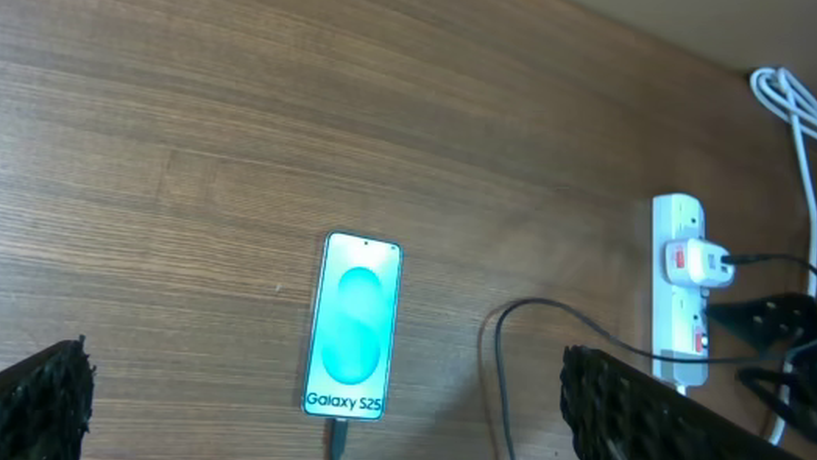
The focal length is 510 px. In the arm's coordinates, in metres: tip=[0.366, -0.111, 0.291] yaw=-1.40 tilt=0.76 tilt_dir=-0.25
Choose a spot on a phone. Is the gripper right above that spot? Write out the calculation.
Phone: at (346, 378)
Where the gripper would land: (184, 320)
Offset right in the image ≈ 0.129 m
Offset up in the image ≈ -0.045 m
Image right, in the arm's axes = (cos(yaw), sin(yaw)) = (cos(-1.40), sin(-1.40)) = (0.170, -0.985)
Image up, in the arm's axes = (-sin(yaw), cos(yaw)) = (0.985, 0.170)
Move = offset right · image right + offset up · image up = 0.129 · (0.170, -0.985) + (-0.045) · (0.985, 0.170) = (-0.022, -0.135) m
Target = tip + move = (0.366, -0.111) + (-0.022, -0.135) = (0.344, -0.246) m
Length of the move = √((-0.022)² + (-0.135)²) = 0.137 m
Lined up (within 0.02 m)? 0.137 ≥ 0.02, so no
